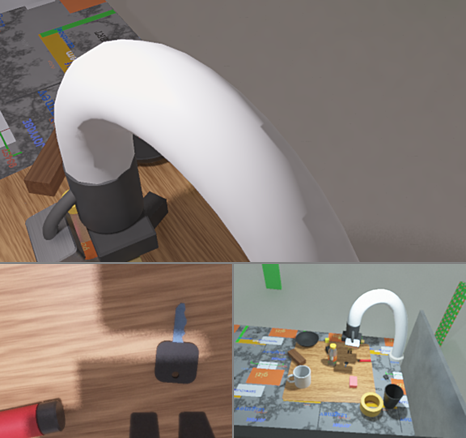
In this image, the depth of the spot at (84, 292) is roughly 0.19 metres.
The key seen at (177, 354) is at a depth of 0.20 metres.
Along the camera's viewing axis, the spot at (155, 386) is 0.20 metres out.
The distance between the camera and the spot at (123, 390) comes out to 0.21 metres.
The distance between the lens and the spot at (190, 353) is 0.19 metres.
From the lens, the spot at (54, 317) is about 0.20 metres away.
